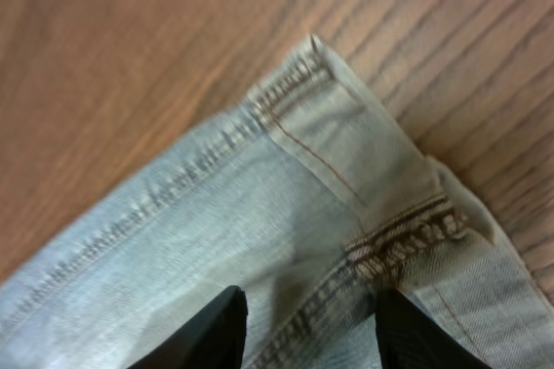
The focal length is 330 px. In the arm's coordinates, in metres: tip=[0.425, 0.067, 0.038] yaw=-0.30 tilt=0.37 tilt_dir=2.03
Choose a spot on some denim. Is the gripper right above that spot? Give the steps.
Denim: at (293, 205)
Going straight down, the gripper lands at: (338, 249)
Gap right in the picture ≈ -0.020 m
Gap up in the picture ≈ 0.017 m
Picture right, in the arm's axes = (cos(yaw), sin(yaw)) = (cos(-0.30), sin(-0.30)) = (0.955, -0.296)
Picture up, in the arm's axes = (-sin(yaw), cos(yaw)) = (0.296, 0.955)
Move = gap right × picture right + gap up × picture up = -0.020 × (0.955, -0.296) + 0.017 × (0.296, 0.955) = (-0.014, 0.022) m
New position = tip + move = (0.425, 0.067) + (-0.014, 0.022) = (0.411, 0.089) m
Length of the move = √((-0.014)² + 0.022²) = 0.026 m
Lined up (within 0.02 m)? 0.026 ≥ 0.02, so no
